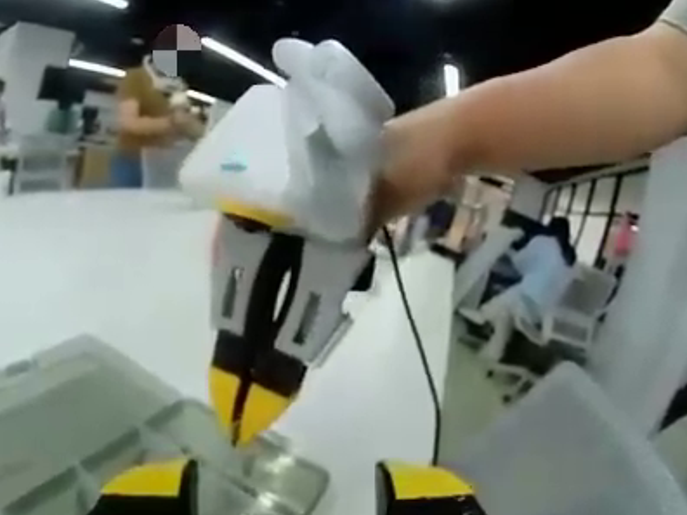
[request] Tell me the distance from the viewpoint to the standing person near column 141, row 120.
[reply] approx. 124.5 centimetres
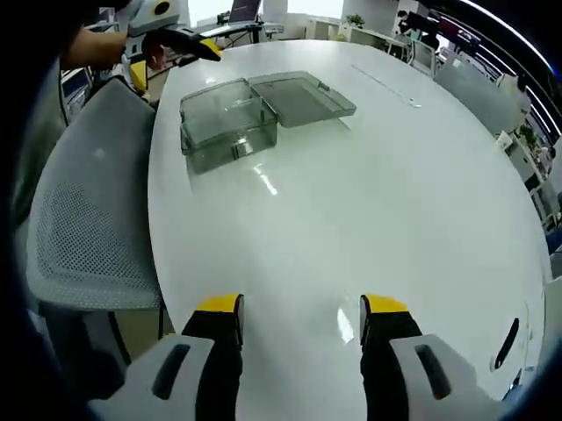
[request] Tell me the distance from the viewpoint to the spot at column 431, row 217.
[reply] approx. 19.5 centimetres
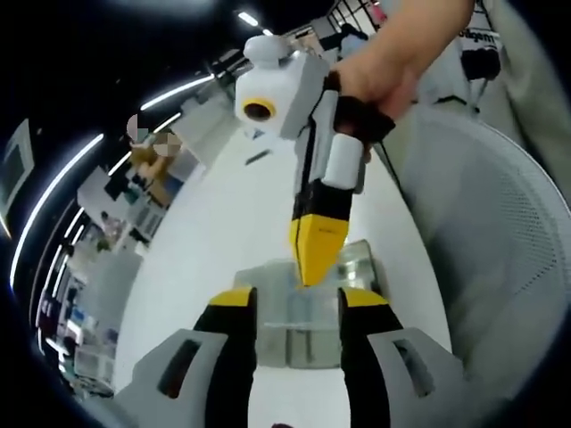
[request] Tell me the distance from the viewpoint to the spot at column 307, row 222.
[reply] approx. 11.5 centimetres
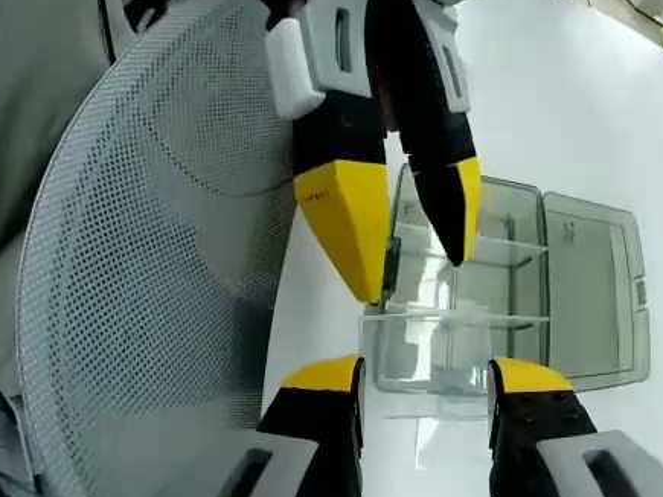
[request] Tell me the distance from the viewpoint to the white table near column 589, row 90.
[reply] approx. 30.8 centimetres
